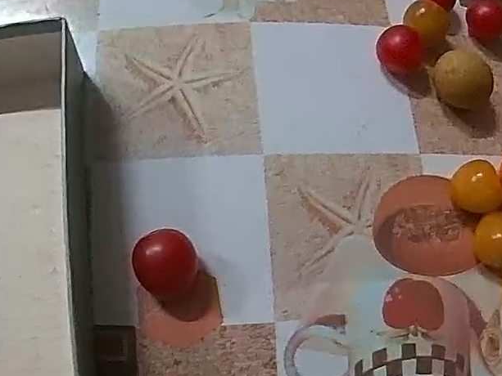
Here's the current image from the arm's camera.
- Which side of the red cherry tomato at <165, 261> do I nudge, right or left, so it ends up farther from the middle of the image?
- Right.
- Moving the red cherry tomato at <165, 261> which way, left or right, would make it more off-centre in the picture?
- Left.
